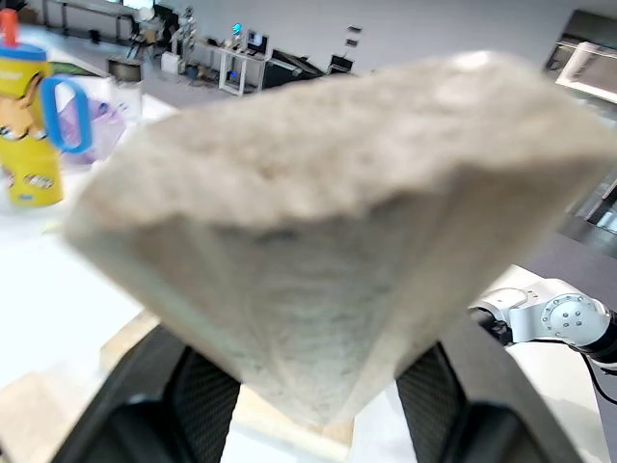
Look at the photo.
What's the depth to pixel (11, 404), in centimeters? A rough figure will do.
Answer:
21 cm
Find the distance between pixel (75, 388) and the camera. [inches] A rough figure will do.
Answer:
10 in
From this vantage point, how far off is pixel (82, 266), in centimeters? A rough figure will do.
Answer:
37 cm
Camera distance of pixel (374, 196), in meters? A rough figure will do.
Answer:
0.04 m
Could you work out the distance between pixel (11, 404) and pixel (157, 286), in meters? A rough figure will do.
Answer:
0.28 m
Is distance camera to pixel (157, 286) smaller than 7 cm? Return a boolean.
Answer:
true
